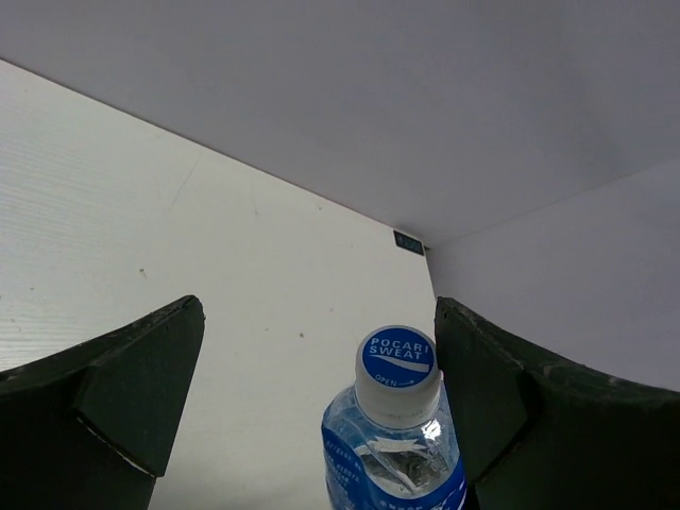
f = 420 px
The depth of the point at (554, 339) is 73.1 centimetres.
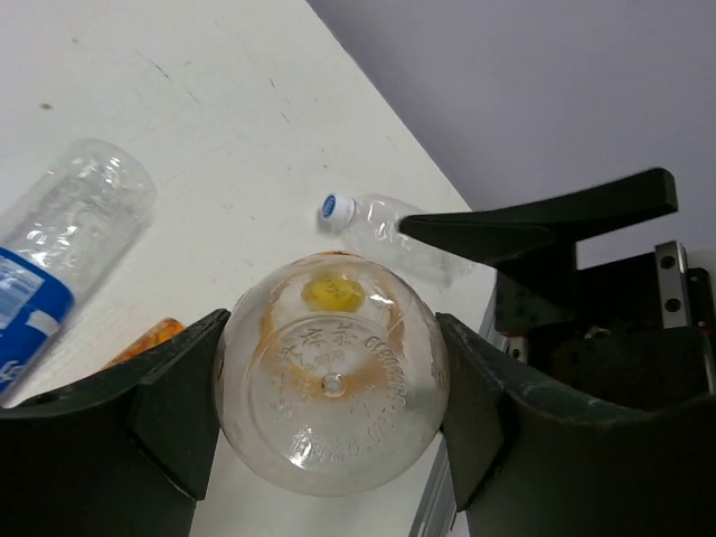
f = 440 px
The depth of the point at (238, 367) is 11.6 centimetres.
